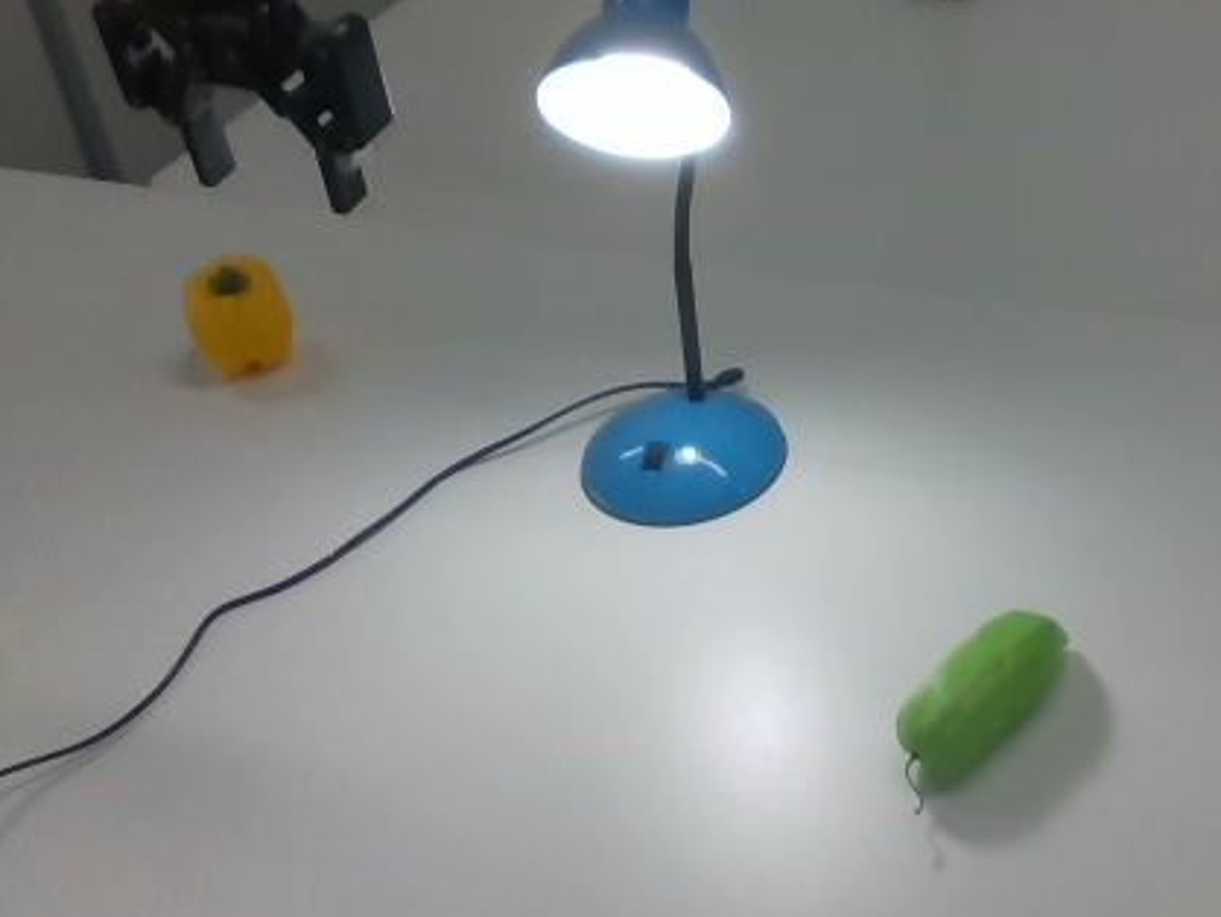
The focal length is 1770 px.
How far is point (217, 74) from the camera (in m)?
0.843
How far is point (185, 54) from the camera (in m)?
0.831
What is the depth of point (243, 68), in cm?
82.1
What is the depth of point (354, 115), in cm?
82.2
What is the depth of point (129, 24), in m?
0.854
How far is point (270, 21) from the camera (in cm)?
80.7
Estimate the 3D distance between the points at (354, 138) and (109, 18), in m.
0.135
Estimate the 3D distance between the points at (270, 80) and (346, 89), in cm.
4.0
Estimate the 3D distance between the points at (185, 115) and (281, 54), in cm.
8.5
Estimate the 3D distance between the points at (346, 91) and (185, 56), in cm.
8.4
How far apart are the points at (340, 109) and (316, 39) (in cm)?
3.4
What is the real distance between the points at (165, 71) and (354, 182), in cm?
11.8
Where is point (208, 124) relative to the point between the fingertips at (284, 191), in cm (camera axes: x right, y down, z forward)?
-3.7, -3.3, -0.4
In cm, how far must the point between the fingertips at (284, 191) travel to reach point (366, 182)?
5.3
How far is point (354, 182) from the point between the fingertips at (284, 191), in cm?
5.5
